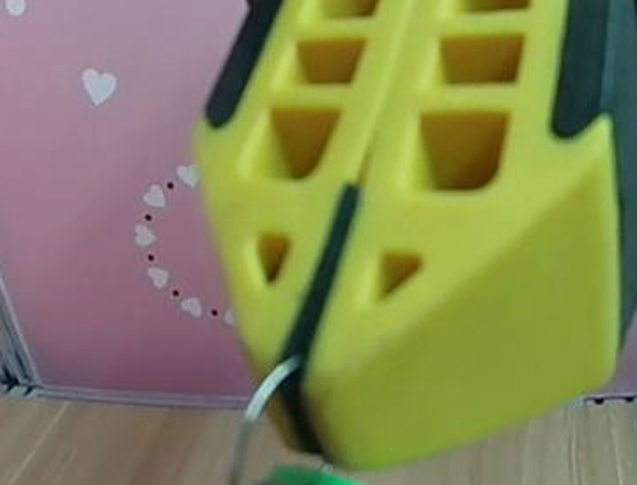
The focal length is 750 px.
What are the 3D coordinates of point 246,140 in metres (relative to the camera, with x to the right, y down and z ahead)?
(-0.008, -0.012, 0.085)

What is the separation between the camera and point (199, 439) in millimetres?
651

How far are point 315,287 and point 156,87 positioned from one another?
2.048 feet

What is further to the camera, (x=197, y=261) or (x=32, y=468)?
(x=197, y=261)

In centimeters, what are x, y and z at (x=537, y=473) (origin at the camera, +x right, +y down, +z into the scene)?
(17.5, 17.9, 54.3)

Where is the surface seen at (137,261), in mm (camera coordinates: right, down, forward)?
(-183, 19, 744)

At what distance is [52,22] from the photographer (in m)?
0.65

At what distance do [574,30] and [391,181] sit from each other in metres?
0.03

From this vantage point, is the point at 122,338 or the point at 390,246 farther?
the point at 122,338

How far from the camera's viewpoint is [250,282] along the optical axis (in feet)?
0.24

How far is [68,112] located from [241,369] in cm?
31.6

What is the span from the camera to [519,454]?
56.6 cm

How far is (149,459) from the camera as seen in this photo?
63.4 cm

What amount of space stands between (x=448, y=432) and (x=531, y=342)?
0.040ft

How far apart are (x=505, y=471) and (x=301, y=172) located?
524mm

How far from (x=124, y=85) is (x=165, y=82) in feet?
0.14

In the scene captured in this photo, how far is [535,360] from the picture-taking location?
0.07 meters

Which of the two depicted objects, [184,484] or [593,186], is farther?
[184,484]

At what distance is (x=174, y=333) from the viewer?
0.77 m

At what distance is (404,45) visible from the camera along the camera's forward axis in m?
0.08

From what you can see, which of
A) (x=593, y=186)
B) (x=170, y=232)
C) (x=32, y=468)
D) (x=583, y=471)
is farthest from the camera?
(x=170, y=232)

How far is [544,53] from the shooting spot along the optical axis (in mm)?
74

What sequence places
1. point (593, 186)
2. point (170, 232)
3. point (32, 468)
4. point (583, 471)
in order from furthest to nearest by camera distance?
point (170, 232), point (32, 468), point (583, 471), point (593, 186)
